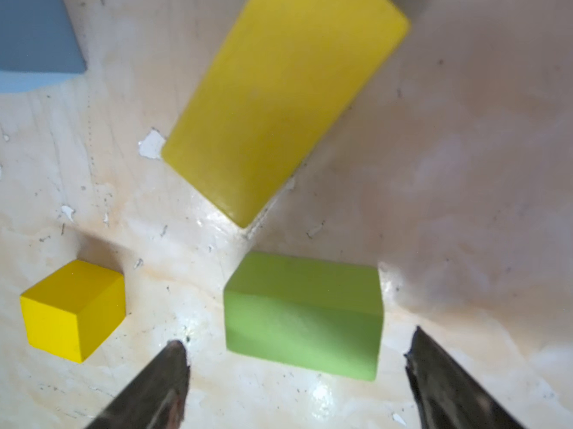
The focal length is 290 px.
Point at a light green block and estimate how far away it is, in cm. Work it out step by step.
Location: (304, 309)
Edges: (224, 304), (382, 325)
Span in pixels = sqrt((382 - 224)**2 + (325 - 304)**2) = 159 px
Real span ~ 4.9 cm
Distance from the camera = focal length * real span / span in pixels = 290 * 4.9 / 159 = 8.9 cm
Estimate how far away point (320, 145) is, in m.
0.097
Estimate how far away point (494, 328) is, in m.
0.105
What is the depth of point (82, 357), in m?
0.117
